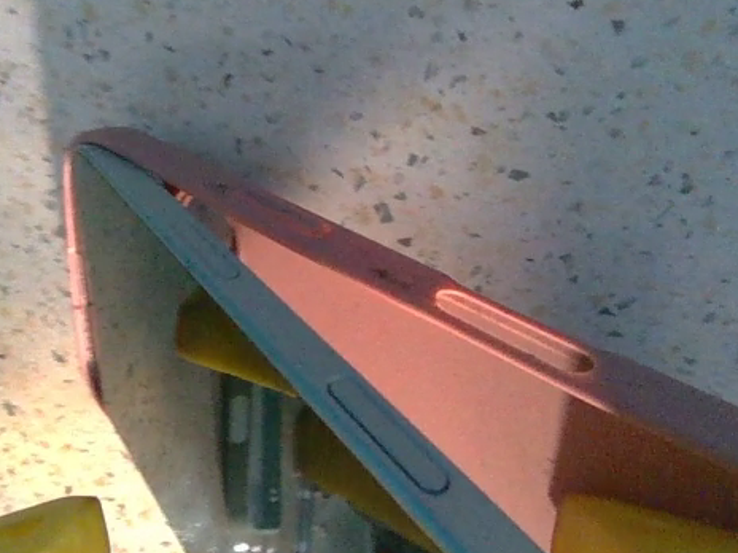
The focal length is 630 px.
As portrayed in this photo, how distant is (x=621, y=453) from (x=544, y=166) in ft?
0.206

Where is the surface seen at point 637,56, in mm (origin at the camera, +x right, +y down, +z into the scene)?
(49, -40, 119)

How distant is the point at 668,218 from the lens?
4.89 inches

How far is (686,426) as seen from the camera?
8.1 centimetres

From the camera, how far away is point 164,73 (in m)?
0.137

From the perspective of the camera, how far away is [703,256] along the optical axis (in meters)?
0.125

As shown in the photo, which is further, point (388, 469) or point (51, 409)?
point (51, 409)

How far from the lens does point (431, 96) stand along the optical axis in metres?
0.127

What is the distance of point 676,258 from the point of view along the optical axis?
4.95 inches

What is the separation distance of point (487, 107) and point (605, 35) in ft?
0.078

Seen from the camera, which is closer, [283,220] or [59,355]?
[283,220]

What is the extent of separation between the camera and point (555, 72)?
12.2 centimetres

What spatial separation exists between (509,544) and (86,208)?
0.329ft

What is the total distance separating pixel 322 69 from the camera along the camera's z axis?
130 millimetres

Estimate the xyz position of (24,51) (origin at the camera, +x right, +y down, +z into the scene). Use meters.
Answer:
(-0.082, -0.054, 0.143)

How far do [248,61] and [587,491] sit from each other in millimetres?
105

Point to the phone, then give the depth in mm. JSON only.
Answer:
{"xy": [350, 418], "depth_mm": 71}

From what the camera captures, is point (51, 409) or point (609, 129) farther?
point (51, 409)
